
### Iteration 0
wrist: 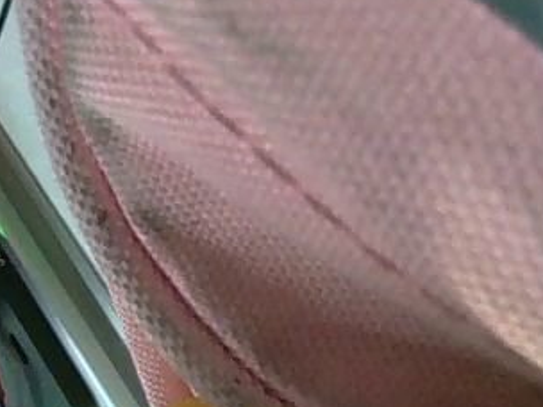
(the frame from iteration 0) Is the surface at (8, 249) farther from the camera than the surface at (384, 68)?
Yes.


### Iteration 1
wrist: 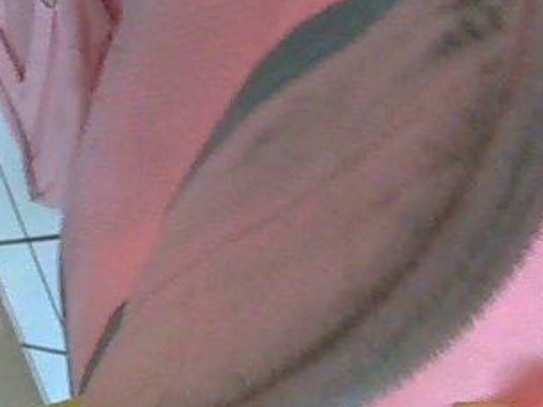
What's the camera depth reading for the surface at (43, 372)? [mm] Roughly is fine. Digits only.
624

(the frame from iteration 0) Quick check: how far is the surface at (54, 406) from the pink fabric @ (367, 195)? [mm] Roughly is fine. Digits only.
260

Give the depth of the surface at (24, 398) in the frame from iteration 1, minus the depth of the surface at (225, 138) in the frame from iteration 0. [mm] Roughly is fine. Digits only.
633


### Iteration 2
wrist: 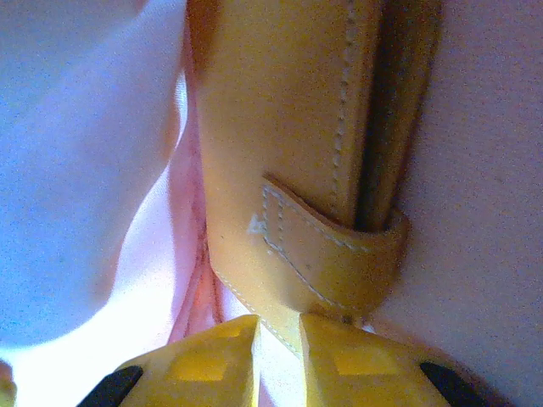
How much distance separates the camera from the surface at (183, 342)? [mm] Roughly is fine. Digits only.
73

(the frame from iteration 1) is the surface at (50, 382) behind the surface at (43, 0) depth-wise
Yes.

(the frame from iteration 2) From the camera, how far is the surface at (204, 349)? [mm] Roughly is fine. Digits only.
71

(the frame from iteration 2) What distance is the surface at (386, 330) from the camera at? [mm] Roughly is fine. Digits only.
83

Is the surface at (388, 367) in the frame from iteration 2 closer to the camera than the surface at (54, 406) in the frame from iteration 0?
Yes.

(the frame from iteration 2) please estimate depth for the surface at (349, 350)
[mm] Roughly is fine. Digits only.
70

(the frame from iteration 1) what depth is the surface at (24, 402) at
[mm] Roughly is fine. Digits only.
711

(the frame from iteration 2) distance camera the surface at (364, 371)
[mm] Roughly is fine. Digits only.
68

